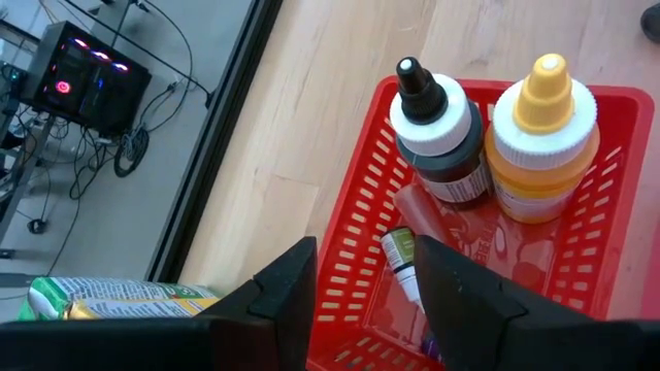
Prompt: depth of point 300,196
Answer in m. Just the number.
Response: 0.250

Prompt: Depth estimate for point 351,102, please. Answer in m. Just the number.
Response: 0.251

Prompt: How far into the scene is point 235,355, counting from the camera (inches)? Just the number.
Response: 1.7

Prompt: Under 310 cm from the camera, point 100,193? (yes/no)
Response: yes

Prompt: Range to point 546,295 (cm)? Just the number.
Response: 16.1

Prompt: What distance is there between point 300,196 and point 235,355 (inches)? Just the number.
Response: 8.2

